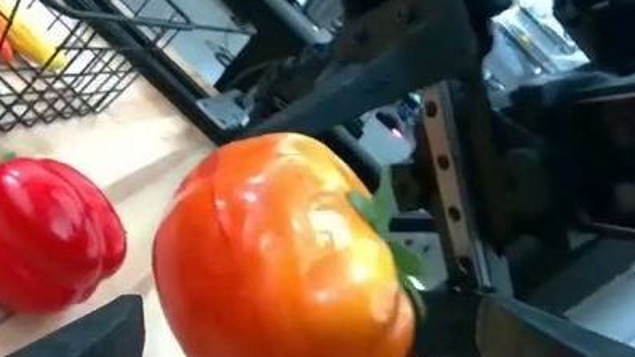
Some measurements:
Estimate the distance from the camera to the spot at column 255, row 269. A rough figure will do.
Estimated at 4 inches.
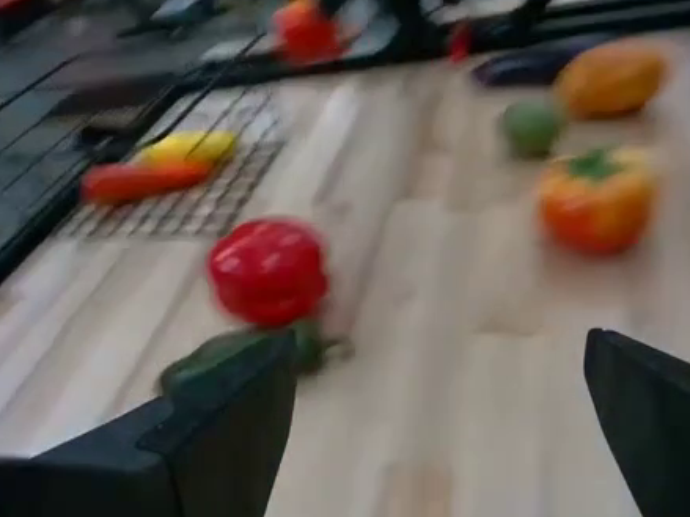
Estimate the distance from the camera to the spot at column 242, row 252. A rough figure will do.
Estimated at 14 inches.
